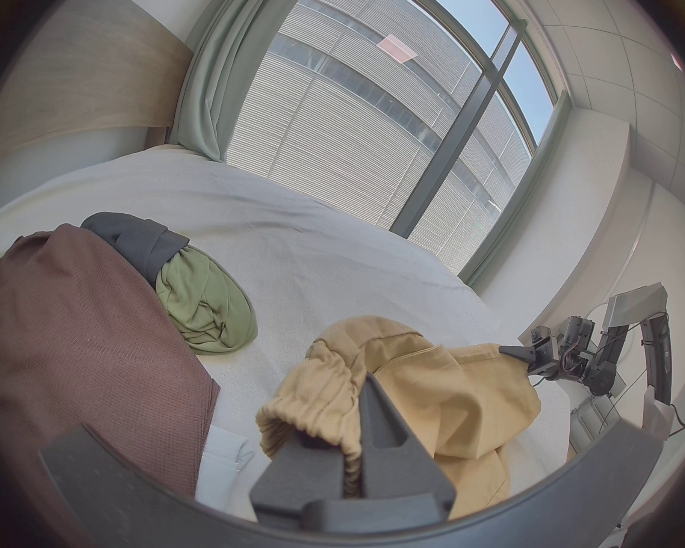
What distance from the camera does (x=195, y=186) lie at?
1.380ft

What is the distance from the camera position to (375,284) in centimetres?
48.1

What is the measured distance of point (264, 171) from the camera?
98.4cm

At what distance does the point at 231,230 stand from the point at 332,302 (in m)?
0.250

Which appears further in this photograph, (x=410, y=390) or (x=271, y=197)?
(x=271, y=197)

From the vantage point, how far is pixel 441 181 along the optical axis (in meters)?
1.230

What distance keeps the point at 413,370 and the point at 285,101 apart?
4.061 ft

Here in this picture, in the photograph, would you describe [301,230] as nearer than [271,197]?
Yes

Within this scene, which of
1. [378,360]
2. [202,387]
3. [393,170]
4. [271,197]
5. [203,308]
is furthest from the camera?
[393,170]

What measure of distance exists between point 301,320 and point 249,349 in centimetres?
8.8

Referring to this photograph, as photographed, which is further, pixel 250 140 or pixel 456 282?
pixel 456 282

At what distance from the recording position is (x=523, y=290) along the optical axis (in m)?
1.381

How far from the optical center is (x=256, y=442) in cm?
12.4

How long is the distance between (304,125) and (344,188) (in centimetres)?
46.4

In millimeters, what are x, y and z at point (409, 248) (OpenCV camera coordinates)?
(410, -154, 1141)

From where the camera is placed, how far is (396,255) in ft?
2.708

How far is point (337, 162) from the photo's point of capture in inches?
43.07

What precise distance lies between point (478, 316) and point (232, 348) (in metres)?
0.901

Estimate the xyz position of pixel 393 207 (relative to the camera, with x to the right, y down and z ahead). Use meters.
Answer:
(0.385, -0.508, 1.408)

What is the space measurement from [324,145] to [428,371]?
3.999 ft

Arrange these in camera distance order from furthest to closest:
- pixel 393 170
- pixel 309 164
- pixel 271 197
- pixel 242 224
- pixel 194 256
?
pixel 393 170 > pixel 309 164 > pixel 271 197 > pixel 242 224 > pixel 194 256

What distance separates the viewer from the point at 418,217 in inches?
53.71

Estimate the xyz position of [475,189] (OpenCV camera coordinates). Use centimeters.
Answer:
(115.4, -73.0, 138.9)
